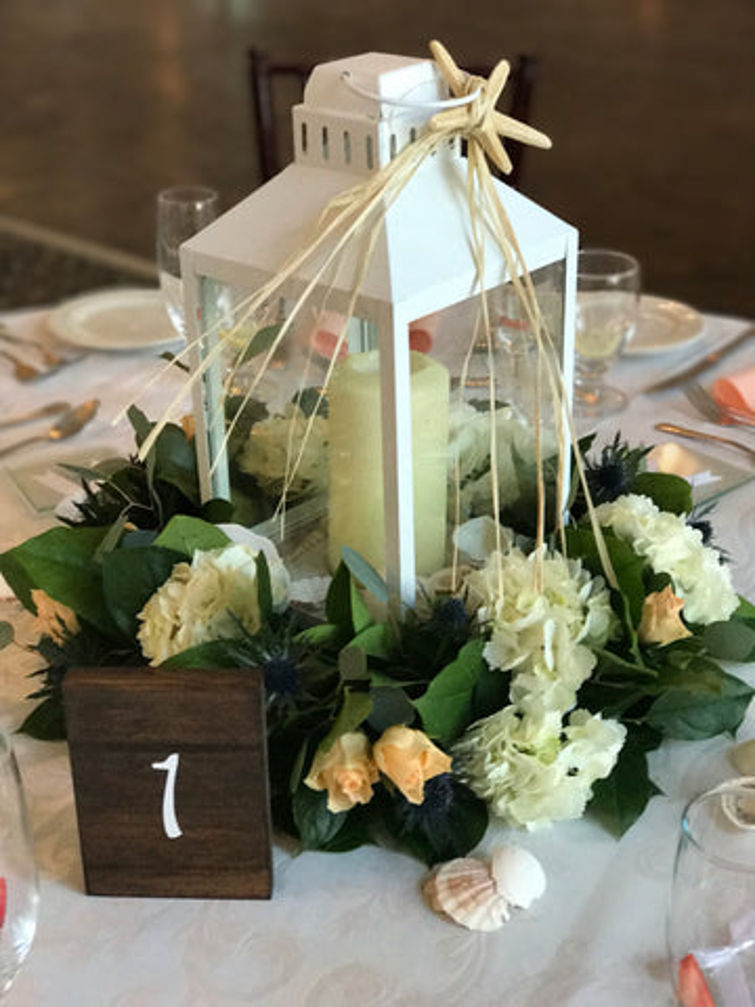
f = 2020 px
Relative to the camera, the white metal lantern at pixel column 374, row 305 sits at a depth of 1.4 meters.
The depth of the white plate at pixel column 114, row 319 is 2.2 meters.
In this image, the depth of the starfish is roughly 1.4 meters.
